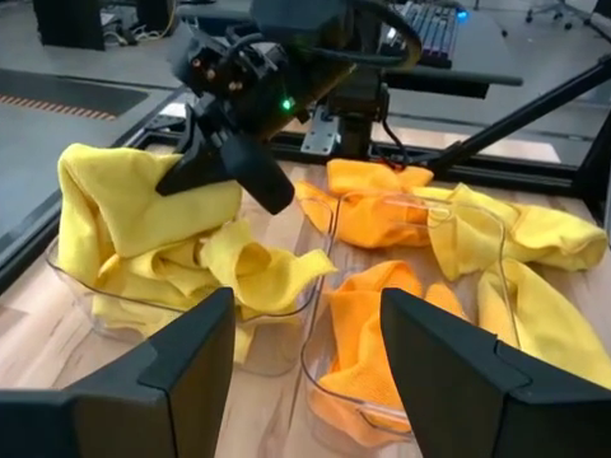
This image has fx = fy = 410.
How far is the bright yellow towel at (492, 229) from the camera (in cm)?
50.2
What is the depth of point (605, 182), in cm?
59.5
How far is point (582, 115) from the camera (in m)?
2.903
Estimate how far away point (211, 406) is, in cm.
8.2
